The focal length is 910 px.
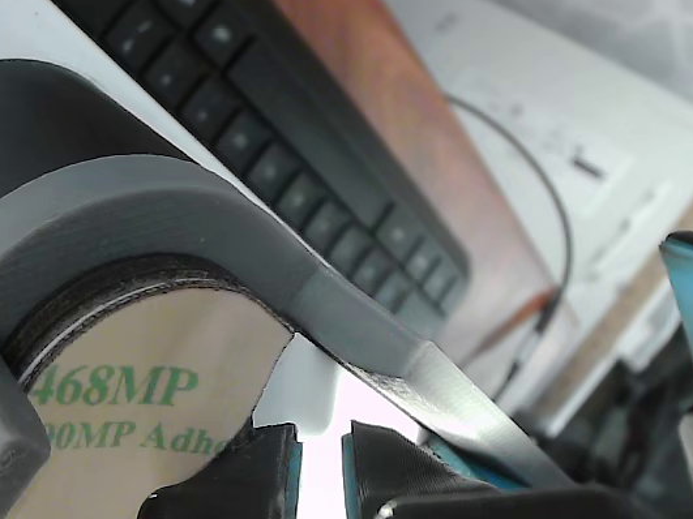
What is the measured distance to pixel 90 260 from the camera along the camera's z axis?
0.328 ft

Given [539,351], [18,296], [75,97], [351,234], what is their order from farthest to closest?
1. [539,351]
2. [351,234]
3. [75,97]
4. [18,296]

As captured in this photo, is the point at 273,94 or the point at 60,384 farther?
the point at 273,94

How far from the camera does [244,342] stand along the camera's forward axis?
0.11 meters

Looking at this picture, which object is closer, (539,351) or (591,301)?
(539,351)

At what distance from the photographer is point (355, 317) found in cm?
11.9

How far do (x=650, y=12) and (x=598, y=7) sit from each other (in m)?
0.13

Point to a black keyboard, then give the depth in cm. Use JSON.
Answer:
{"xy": [274, 115], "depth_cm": 53.5}

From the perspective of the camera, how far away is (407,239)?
2.258 ft

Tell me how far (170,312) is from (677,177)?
161.3cm

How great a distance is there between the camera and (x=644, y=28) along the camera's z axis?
6.571 feet

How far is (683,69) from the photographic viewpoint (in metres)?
1.95

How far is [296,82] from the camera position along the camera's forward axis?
0.53 metres

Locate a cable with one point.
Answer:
(522,153)

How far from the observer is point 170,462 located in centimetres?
11.4

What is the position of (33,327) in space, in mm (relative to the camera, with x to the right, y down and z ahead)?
(-35, 8, 95)

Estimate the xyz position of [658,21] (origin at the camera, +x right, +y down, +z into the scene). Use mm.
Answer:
(753, -586, 2001)

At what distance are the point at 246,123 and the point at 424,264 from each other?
0.814ft

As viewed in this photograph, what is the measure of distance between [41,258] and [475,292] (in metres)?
0.73
